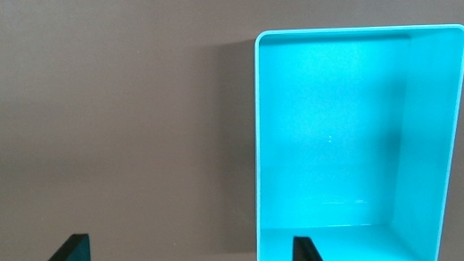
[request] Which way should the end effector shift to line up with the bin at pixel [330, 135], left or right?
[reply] right
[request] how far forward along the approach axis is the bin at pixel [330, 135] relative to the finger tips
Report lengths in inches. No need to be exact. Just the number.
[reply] 14
